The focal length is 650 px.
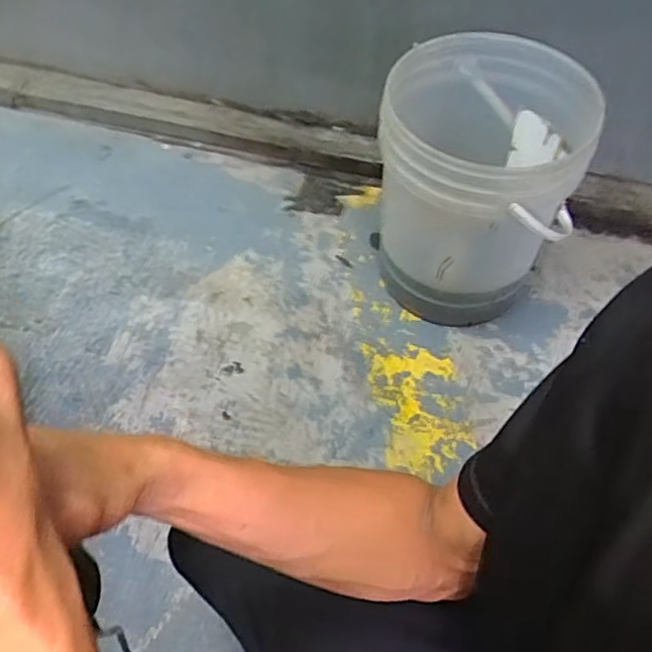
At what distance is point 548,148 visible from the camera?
1.089 metres

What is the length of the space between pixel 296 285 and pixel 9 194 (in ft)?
2.081

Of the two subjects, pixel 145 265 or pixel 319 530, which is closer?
pixel 319 530

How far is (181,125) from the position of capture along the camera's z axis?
4.613 feet

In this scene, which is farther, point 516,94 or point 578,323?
point 578,323

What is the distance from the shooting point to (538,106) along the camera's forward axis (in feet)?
3.456

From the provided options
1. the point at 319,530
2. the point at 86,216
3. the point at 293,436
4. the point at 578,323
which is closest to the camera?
the point at 319,530

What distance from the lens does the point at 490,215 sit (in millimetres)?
902

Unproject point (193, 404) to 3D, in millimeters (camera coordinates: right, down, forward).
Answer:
(-218, 128, 1069)

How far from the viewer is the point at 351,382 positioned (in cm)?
109.8

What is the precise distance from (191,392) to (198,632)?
367 mm

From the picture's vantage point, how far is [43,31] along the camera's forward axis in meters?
1.448

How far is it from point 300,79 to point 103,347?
697mm

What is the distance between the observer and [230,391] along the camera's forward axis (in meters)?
1.088

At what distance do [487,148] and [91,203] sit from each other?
2.551 ft

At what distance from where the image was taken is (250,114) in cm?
138.7

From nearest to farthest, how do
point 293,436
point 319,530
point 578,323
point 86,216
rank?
1. point 319,530
2. point 293,436
3. point 578,323
4. point 86,216

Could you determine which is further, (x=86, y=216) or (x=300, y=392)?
(x=86, y=216)

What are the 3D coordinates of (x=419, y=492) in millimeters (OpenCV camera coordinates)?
(68, 120, 472)

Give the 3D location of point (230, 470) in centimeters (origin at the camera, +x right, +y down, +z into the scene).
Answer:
(-5.7, 8.7, 39.2)

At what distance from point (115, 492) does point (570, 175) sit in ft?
2.516

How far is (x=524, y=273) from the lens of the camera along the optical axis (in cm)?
108.7

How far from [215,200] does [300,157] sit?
0.206 metres
